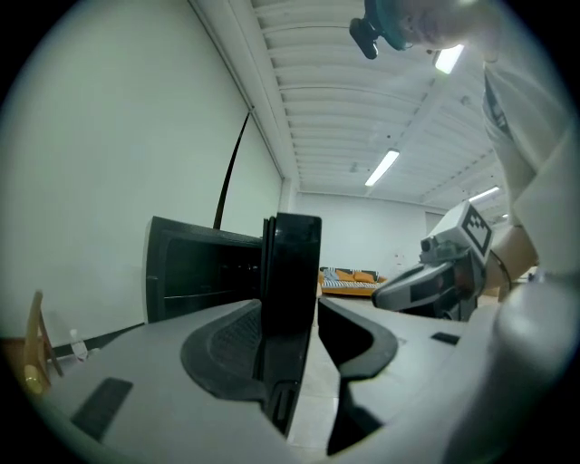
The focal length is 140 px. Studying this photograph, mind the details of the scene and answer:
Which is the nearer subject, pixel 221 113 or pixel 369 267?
pixel 221 113

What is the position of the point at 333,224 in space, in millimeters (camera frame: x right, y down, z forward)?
(1259, -234, 3831)

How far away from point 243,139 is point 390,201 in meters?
4.38

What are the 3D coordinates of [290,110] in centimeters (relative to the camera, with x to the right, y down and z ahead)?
(1.7, -178.3, 160.1)

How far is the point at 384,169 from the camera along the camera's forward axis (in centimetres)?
206.8

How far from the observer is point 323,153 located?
2515 mm

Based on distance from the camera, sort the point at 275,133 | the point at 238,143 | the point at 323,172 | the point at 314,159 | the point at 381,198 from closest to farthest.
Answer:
the point at 238,143
the point at 275,133
the point at 314,159
the point at 323,172
the point at 381,198

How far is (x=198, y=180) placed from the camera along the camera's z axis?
2.831 ft

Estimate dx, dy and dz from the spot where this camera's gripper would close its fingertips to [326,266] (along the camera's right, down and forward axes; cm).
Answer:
(103.6, 91.3, 358.0)

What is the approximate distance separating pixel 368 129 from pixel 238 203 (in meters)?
2.25

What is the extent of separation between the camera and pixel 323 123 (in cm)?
178.4

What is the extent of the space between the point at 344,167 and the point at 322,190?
1.11 m

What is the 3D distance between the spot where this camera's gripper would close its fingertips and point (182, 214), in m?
0.98

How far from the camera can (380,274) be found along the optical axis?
11.288ft

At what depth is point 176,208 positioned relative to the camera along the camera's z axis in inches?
27.97

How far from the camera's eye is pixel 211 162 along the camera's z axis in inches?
37.51

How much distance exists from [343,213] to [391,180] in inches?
62.72

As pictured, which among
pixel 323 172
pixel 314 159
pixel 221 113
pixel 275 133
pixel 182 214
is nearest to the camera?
pixel 182 214

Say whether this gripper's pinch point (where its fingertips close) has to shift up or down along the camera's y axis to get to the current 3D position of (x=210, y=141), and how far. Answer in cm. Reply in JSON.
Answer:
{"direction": "up", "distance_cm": 78.0}

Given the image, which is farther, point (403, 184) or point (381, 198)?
point (381, 198)

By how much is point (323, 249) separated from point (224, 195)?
3.15 metres

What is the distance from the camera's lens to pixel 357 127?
67.22 inches

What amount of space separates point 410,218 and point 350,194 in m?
2.21

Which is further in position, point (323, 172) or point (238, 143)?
point (323, 172)

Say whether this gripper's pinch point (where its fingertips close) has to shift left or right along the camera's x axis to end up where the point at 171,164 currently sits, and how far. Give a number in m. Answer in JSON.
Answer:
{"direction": "left", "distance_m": 0.710}

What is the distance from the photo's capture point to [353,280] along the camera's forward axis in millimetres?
3199

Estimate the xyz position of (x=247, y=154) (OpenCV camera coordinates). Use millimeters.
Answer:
(-495, -933, 1471)
